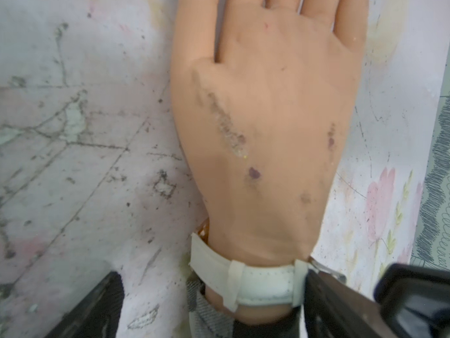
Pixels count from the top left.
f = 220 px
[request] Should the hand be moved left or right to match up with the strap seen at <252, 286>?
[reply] right
